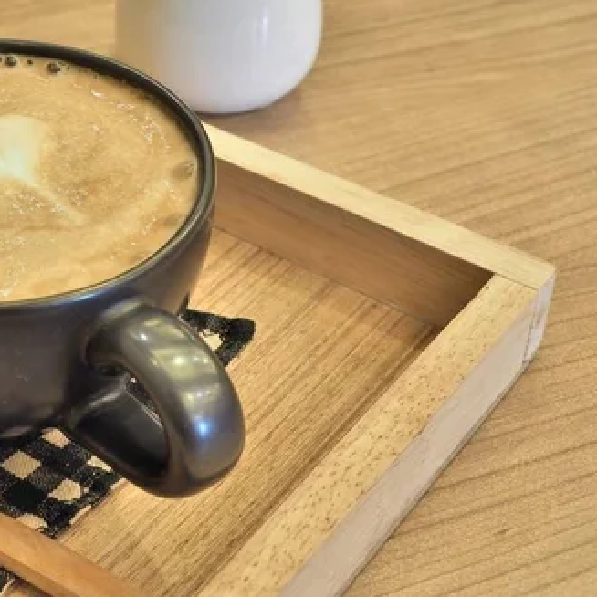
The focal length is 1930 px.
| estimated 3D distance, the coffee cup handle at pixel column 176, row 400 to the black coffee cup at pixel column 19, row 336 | 3.8cm. |
